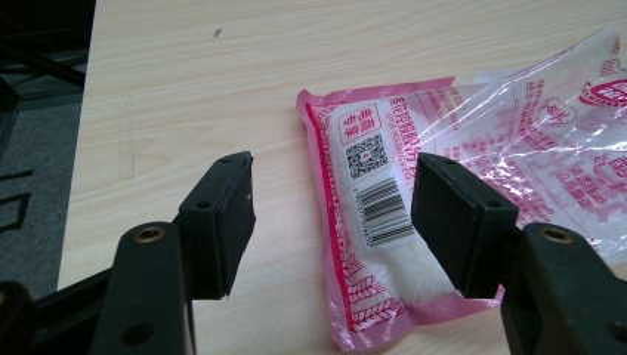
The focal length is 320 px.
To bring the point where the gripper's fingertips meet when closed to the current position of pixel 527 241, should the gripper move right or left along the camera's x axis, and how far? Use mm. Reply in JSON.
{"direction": "right", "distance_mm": 36}

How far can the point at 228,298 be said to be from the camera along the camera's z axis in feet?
0.517

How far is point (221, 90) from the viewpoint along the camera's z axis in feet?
0.815

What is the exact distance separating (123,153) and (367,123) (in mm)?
159

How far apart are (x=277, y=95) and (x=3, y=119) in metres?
1.338

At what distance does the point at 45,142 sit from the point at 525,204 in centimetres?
132.4

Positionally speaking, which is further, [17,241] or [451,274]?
[17,241]

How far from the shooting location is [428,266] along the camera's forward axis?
0.141 metres

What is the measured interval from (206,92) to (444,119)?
175mm

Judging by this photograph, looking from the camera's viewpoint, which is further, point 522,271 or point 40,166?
point 40,166

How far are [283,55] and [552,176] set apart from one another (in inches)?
8.50

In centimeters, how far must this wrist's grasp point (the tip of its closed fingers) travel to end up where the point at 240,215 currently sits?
3.8

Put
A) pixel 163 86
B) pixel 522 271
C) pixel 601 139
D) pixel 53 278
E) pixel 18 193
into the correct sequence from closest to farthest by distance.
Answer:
pixel 522 271 < pixel 601 139 < pixel 163 86 < pixel 53 278 < pixel 18 193

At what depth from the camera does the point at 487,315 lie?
0.155 meters

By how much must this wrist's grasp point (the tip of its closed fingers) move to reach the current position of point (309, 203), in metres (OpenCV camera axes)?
(-0.012, 0.013, 0.079)

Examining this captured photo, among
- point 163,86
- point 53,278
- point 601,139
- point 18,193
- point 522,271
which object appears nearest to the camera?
point 522,271

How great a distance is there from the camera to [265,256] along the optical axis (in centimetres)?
17.1

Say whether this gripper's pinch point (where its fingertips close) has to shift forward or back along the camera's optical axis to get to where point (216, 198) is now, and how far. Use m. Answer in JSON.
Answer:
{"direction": "back", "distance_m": 0.034}

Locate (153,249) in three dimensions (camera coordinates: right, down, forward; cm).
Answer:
(-3.3, 1.5, 6.6)

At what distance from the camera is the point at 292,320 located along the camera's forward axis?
15.2cm

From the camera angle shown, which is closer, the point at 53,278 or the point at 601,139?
the point at 601,139

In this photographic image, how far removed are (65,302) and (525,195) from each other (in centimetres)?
17.1

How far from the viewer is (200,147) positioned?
0.215 m

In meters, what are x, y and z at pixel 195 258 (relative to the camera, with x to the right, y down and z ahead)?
(-0.028, 0.019, 0.077)

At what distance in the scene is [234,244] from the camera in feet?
0.278

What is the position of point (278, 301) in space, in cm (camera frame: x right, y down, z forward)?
(-1.7, 6.1, 15.7)

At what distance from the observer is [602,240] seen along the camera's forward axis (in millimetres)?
132
